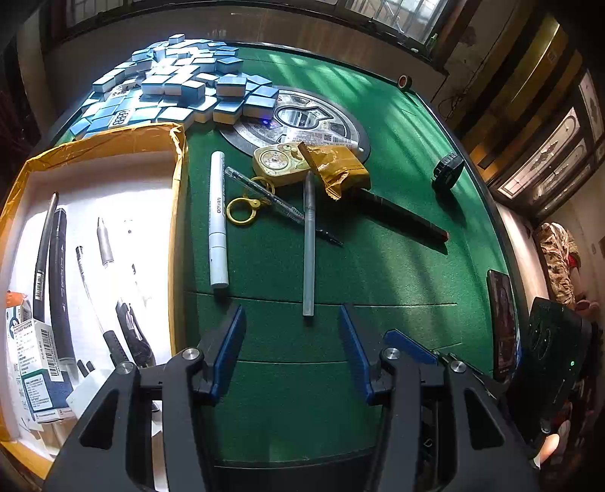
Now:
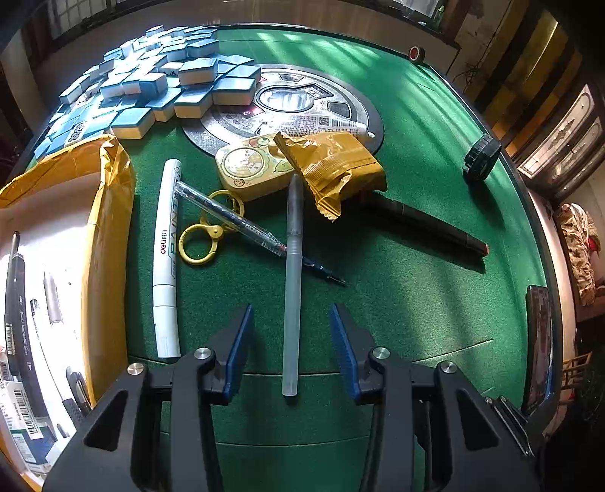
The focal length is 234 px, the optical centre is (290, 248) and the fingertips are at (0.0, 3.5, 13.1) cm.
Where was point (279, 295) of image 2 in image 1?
[298, 248]
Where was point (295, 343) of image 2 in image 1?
[311, 281]
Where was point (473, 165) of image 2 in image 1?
[439, 176]
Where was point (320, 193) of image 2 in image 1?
[328, 183]
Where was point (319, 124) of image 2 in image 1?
[324, 139]
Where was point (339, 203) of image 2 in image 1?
[340, 190]
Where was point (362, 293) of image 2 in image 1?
[353, 253]
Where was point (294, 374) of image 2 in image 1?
[311, 301]
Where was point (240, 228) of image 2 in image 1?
[273, 202]
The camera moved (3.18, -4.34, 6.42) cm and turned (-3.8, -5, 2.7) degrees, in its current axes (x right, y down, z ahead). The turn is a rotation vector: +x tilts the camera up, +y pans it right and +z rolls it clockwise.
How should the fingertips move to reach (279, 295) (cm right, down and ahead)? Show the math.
Match in image 1: (298, 248)
Lens distortion: small
Corrected for the turn = (298, 248) rotated by (3.8, 5, -2.7) degrees = (318, 232)
Disparity in y = 232 - 295 = -63 px
Pixels from centre = 232 - 248 = -16 px
Depth = (focal length * move down - pixels from centre * move ahead) / disparity = (234 * (-4.34) - (-16) * 6.42) / (-63) = (-1015.56 - (-102.72)) / (-63) = -912.84 / (-63) = 14.5 cm
Right of the camera = (x - centre x) * depth / focal length = (279 - 290) * 14.5 / 234 = -0.7 cm
Down from the camera = (y - centre y) * depth / focal length = (295 - 248) * 14.5 / 234 = 2.9 cm
From the fingertips = (right, down, depth) - fingertips = (-0.7, 2.9, 14.5) - (0.0, 3.5, 13.1) = (-0.7, -0.6, 1.4) cm
Between the fingers? no
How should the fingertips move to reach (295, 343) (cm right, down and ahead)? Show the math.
Match in image 1: (311, 281)
Lens distortion: too large to triangulate
Depth: about 12.2 cm
Right of the camera: about 0.3 cm
Down from the camera: about 5.3 cm
From the fingertips = (right, down, depth) - fingertips = (0.3, 5.3, 12.2) - (0.0, 3.5, 13.1) = (0.3, 1.8, -0.9) cm
Between the fingers? maybe
